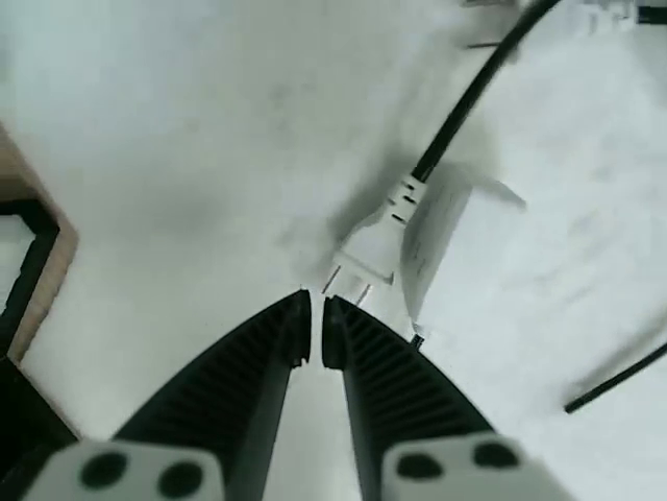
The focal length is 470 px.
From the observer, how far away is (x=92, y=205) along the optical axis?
0.525 ft

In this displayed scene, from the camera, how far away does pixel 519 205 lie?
0.134 meters

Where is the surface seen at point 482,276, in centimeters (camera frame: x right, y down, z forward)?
(4.2, 0.8, 14.3)

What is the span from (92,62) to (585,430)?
222mm

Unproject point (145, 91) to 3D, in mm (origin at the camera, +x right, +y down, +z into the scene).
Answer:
(-63, -51, 151)

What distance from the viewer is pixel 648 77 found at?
154mm

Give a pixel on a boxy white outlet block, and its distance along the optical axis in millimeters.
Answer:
(443, 235), 138 millimeters

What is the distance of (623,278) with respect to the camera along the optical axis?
0.171 m

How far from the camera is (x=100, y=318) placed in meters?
0.171

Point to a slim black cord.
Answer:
[475,99]

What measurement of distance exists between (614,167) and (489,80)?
5.6cm

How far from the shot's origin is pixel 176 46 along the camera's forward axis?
0.486ft

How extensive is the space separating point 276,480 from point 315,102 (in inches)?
5.82

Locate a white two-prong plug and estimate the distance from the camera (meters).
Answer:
(370, 245), 0.156 meters

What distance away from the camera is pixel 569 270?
17.0 centimetres

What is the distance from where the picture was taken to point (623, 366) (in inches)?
7.11

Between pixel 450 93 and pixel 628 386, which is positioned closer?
pixel 450 93

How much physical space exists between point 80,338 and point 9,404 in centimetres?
3.5
